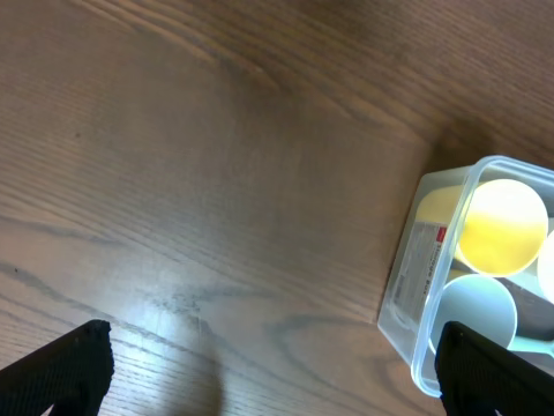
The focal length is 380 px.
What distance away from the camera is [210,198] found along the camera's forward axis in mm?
343

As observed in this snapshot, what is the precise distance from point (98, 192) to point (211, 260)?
117 mm

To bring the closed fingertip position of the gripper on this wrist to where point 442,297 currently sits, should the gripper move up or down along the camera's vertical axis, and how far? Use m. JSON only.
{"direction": "down", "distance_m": 0.038}

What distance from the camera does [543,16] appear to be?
379mm

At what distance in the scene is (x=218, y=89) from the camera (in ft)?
1.106

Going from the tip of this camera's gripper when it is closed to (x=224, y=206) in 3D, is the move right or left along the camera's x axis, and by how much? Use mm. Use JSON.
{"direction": "left", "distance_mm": 46}

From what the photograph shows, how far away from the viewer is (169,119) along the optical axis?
33.3 cm

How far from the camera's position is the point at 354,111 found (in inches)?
14.08

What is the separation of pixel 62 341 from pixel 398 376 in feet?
1.237

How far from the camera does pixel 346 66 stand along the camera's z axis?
0.353m

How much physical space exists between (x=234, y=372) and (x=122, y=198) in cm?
19.4

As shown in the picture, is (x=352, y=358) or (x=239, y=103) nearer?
(x=239, y=103)

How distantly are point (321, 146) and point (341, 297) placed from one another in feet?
0.485

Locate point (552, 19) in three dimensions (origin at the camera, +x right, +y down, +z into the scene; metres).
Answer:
(0.279, -0.191, 0.381)

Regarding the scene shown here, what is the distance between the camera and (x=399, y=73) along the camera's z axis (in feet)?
1.187

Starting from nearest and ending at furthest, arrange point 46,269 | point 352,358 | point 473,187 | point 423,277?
point 473,187
point 423,277
point 46,269
point 352,358

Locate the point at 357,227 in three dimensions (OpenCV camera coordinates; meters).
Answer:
(0.078, 0.018, 0.366)

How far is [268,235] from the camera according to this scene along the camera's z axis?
0.353 metres

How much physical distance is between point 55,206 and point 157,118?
0.117 m

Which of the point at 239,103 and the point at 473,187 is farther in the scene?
the point at 239,103

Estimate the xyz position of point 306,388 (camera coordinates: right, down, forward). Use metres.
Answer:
(0.029, 0.178, 0.369)

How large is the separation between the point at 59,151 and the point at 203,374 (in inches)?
9.48

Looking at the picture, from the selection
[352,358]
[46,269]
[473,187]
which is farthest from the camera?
[352,358]

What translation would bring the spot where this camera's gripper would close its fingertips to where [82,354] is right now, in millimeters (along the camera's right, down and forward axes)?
(-40, -1, -14)

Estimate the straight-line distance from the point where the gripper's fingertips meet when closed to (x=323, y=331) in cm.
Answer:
29.0

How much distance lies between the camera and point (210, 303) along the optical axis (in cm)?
34.9

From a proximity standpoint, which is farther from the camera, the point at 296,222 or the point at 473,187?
the point at 296,222
